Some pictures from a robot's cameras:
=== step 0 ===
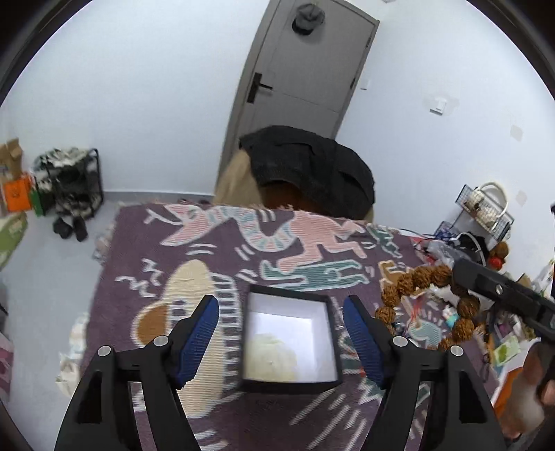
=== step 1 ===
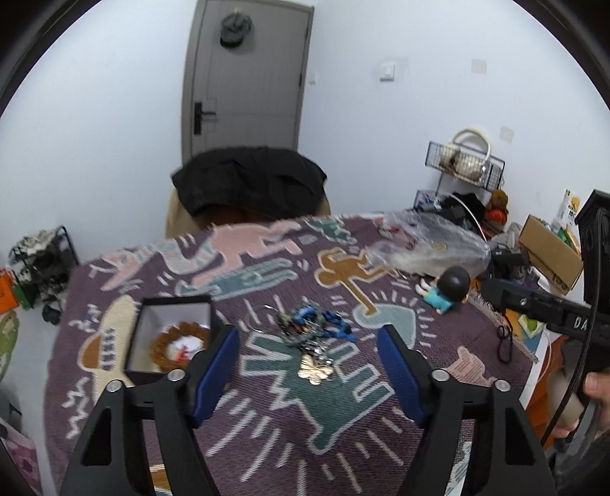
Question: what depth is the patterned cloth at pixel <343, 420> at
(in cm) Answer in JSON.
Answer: {"value_cm": 22.0}

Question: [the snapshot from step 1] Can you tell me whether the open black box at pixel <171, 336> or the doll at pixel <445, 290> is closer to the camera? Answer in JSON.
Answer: {"value": "open black box"}

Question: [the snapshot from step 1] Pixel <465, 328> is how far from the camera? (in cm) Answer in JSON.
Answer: {"value_cm": 34.4}

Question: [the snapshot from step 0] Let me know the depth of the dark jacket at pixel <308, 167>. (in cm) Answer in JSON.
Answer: {"value_cm": 61.8}

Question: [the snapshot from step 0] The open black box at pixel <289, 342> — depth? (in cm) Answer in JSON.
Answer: {"value_cm": 25.0}

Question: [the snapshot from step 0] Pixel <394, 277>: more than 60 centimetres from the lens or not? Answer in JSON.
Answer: {"value": false}

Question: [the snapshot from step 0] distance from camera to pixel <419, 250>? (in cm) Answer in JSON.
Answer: {"value_cm": 58.9}

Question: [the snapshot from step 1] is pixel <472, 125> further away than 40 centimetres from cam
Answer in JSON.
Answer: {"value": true}

